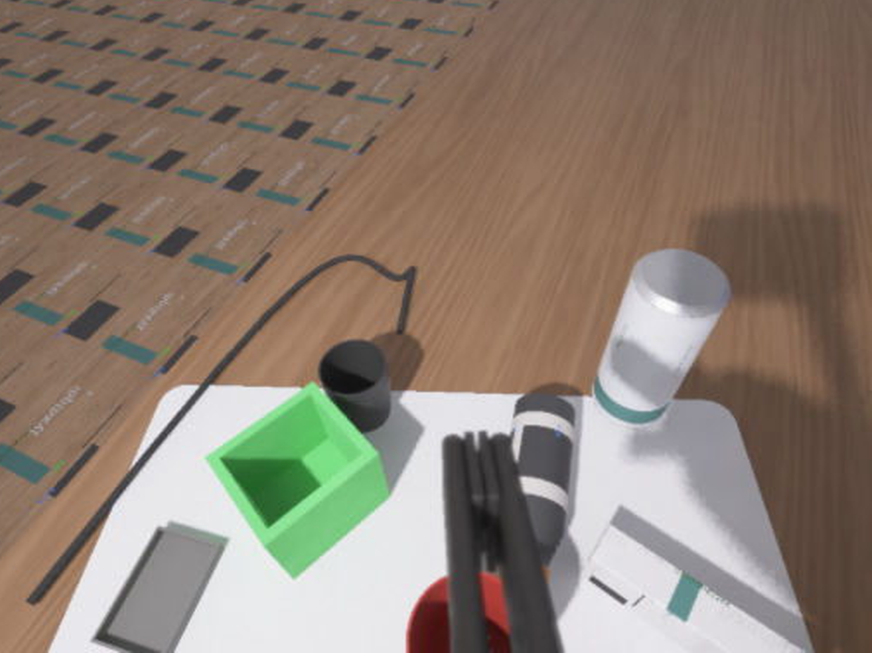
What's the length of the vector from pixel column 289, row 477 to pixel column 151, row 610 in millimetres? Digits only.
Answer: 109
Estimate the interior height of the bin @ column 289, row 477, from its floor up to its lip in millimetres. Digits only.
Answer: 61
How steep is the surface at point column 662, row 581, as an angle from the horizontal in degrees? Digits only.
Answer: 0
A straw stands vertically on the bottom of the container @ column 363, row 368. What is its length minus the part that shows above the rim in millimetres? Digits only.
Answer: 55
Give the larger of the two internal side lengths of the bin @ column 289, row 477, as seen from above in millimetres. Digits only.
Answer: 65
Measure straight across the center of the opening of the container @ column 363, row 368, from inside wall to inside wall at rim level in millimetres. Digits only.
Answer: 45
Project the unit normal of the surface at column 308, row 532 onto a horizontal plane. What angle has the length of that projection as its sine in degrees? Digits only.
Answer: 90
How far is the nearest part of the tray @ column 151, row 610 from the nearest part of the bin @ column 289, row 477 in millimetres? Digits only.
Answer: 23
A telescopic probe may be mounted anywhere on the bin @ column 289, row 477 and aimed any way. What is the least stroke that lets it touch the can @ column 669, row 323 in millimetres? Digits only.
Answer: 164
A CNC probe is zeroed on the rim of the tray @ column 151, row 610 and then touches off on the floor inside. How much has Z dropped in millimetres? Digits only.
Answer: 8
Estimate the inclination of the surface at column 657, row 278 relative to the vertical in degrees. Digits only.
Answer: 90
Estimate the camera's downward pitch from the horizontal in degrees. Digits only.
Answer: 51
